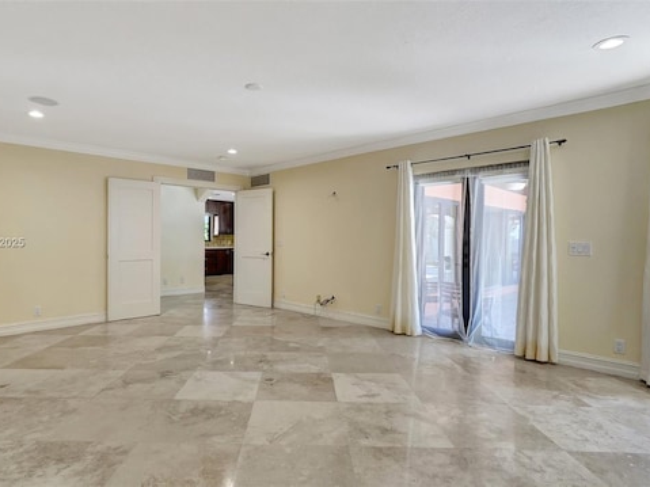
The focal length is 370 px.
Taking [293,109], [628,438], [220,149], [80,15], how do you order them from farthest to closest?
[220,149]
[293,109]
[628,438]
[80,15]

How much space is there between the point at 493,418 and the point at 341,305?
10.2 feet

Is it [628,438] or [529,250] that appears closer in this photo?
[628,438]

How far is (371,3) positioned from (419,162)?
2.97 meters

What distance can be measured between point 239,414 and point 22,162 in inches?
173

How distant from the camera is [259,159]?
6020 mm

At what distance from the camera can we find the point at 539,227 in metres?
3.93

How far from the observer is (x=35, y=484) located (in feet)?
5.54

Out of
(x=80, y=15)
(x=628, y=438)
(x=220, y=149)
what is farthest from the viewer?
(x=220, y=149)

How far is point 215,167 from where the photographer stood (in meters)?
6.37

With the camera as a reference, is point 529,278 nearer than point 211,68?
No

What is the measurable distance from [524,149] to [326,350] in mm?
3002

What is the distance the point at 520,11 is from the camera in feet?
7.37

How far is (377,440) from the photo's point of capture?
232 centimetres

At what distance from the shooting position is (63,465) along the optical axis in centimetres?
185

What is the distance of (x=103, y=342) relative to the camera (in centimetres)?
408

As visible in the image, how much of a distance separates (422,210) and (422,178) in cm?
42

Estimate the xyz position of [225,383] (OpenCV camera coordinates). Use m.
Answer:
(-0.85, 1.19, 3.06)

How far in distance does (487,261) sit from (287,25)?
337cm

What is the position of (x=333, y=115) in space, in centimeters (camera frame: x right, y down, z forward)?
(7, -136, 397)

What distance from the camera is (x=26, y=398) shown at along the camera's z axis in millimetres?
2590

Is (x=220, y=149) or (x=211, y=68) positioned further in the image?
(x=220, y=149)

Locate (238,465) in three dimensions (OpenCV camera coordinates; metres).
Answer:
(-0.48, 1.22, 1.97)
